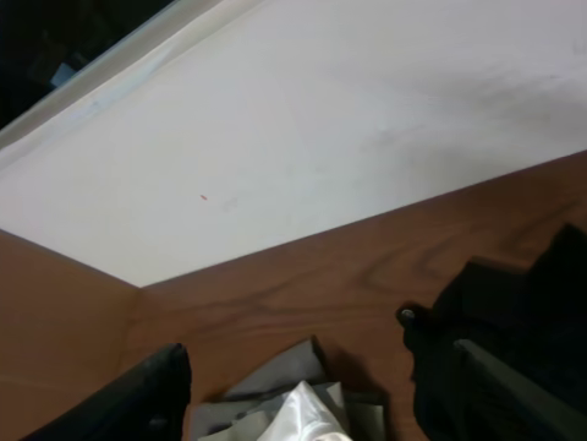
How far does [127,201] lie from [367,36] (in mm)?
426

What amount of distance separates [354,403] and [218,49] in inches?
15.99

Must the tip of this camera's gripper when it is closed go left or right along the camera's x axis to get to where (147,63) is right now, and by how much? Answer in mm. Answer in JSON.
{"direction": "left", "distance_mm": 152}

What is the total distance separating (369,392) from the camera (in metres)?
0.480

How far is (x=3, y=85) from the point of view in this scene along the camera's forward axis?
496mm

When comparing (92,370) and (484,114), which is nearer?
(484,114)

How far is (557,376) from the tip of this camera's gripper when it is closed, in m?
0.377

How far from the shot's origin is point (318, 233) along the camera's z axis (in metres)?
0.660

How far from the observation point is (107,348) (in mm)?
783

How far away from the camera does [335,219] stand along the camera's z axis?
63.1 cm

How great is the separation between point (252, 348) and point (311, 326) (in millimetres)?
109

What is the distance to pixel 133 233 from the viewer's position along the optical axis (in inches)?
27.10

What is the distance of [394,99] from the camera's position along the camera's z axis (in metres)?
0.427

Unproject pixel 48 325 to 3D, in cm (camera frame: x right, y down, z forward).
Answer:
(-42.4, 18.2, 71.0)

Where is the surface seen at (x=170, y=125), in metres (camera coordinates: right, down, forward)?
(-0.144, -0.112, 0.477)

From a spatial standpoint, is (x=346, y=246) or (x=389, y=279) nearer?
(x=389, y=279)

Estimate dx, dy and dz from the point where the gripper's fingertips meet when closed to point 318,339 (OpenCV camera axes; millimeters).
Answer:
(31, 136, 468)

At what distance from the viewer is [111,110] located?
1.519 feet

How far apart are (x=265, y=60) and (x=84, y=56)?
0.216m

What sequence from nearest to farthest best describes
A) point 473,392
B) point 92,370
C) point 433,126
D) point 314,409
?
point 473,392 → point 314,409 → point 433,126 → point 92,370

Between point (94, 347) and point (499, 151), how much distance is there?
0.766 metres

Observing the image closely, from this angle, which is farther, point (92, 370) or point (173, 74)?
point (92, 370)

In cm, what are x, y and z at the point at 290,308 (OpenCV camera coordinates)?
(-0.4, 13.6, 61.8)

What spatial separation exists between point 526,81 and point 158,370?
0.450 metres

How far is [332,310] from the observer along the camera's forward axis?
57.4cm

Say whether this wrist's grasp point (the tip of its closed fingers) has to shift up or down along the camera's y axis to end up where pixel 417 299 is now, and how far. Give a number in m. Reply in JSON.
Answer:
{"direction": "down", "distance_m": 0.069}

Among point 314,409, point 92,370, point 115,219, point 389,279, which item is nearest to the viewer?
point 314,409
